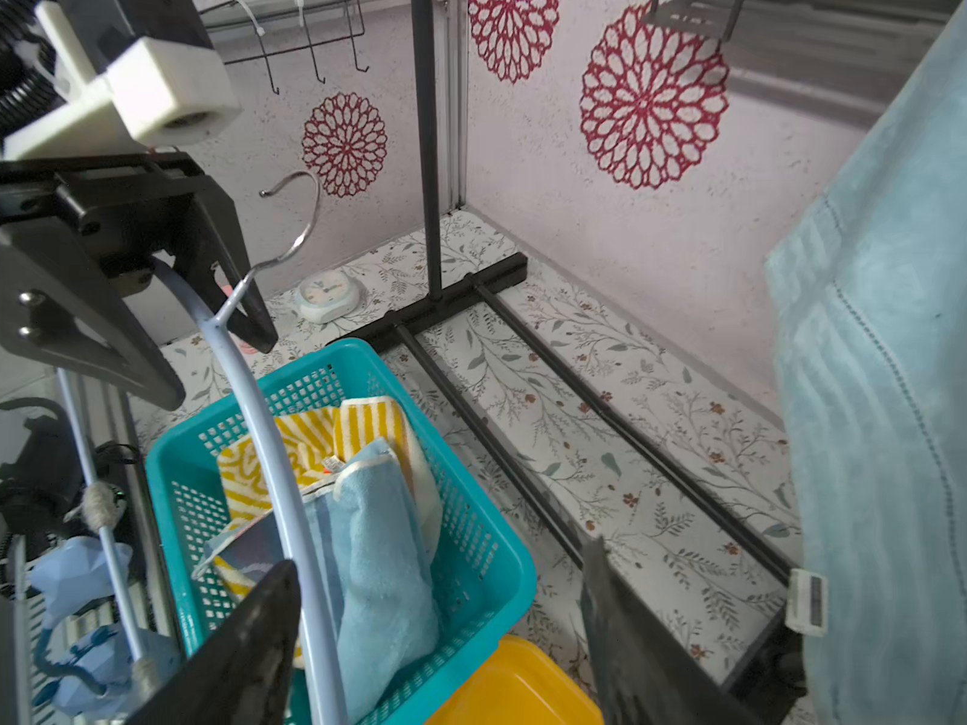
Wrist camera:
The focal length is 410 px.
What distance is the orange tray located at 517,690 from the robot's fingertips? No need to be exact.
around 37 cm
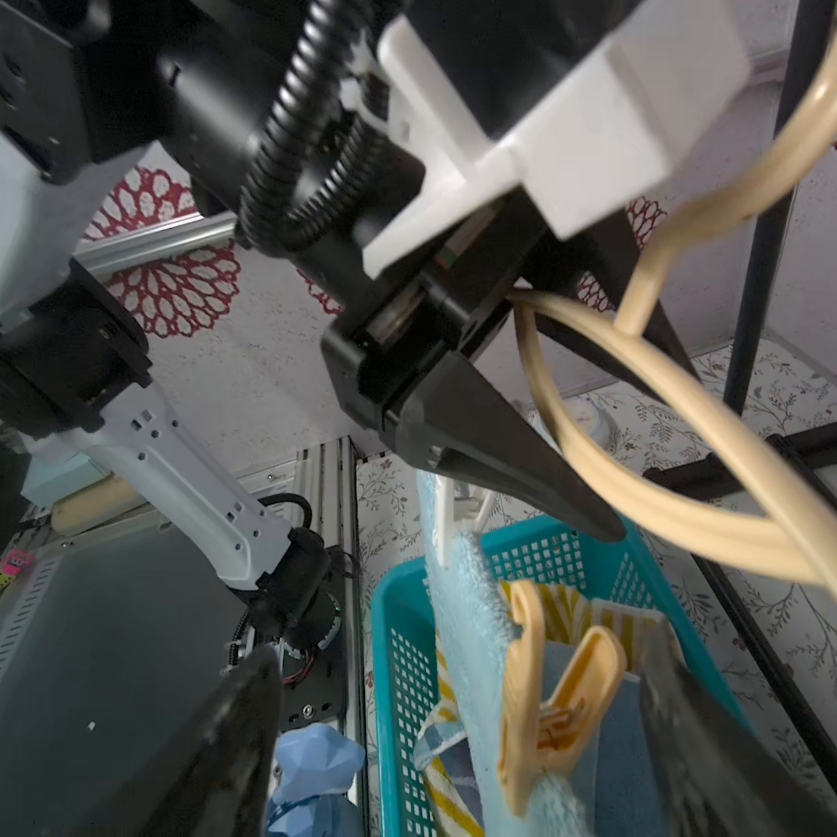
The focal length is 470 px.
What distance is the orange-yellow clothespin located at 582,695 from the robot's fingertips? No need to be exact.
around 5 cm
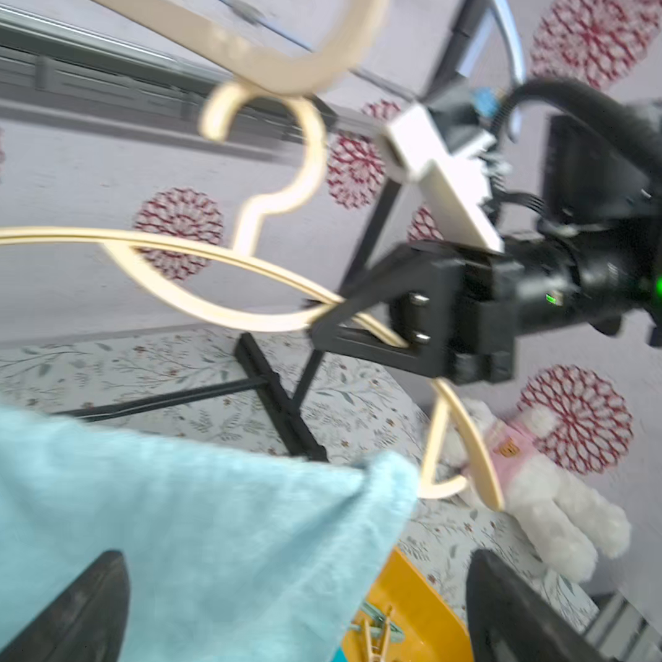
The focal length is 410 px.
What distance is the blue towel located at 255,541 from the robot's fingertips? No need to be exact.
around 15 cm
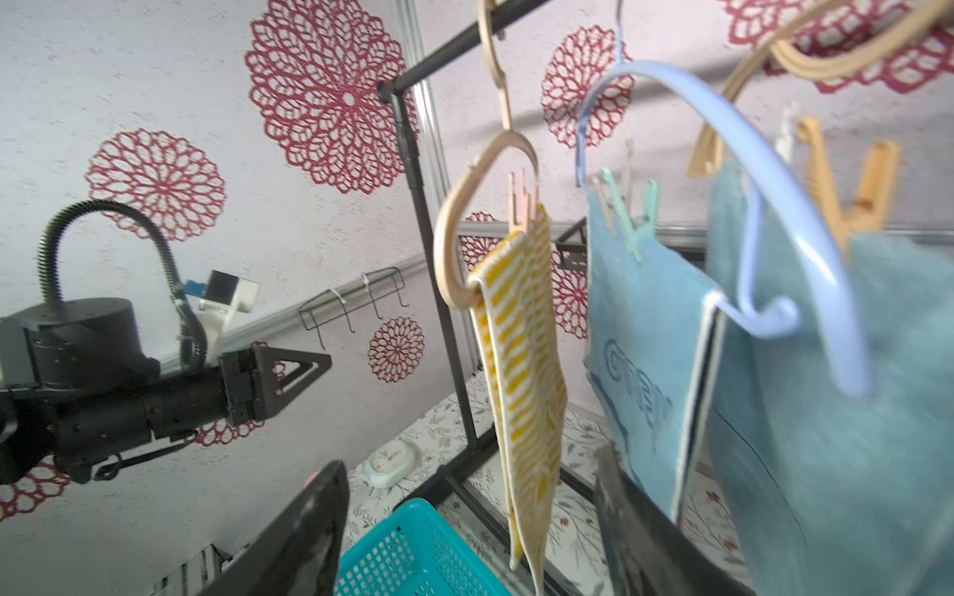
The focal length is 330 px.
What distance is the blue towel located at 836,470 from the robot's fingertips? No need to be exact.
around 21 cm
